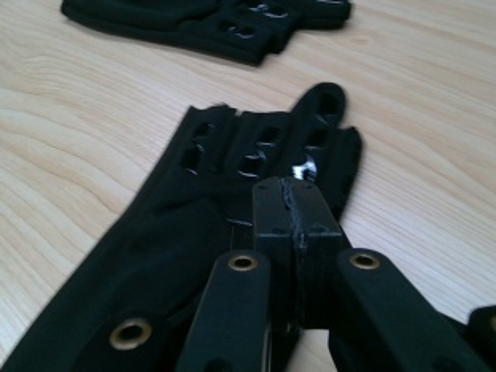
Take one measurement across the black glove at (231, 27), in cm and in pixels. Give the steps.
True span ≈ 19.2 cm
Edges: (88, 27), (341, 27)
Span in the image = 341 - 88 = 253 px
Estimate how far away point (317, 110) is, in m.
0.18
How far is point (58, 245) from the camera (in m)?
0.17
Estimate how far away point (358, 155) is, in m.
0.18
